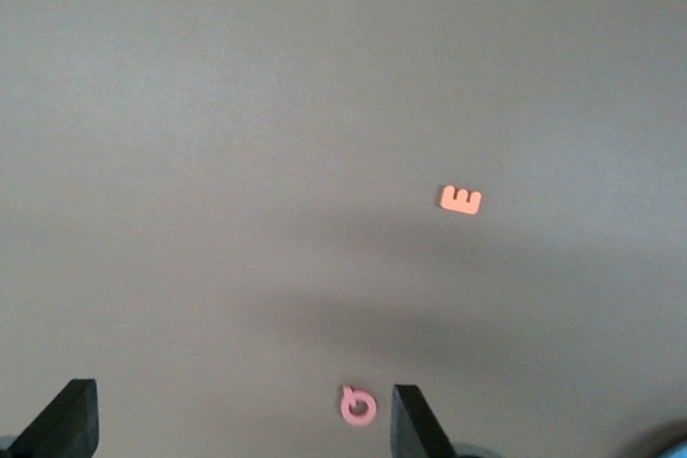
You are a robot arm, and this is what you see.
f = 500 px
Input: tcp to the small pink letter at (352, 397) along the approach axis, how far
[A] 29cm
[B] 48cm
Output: A
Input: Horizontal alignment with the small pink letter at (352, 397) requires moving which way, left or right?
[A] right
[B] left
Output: A
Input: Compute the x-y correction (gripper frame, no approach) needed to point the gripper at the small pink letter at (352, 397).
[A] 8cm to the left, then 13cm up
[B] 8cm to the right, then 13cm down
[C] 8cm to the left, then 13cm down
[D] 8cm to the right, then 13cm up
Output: B
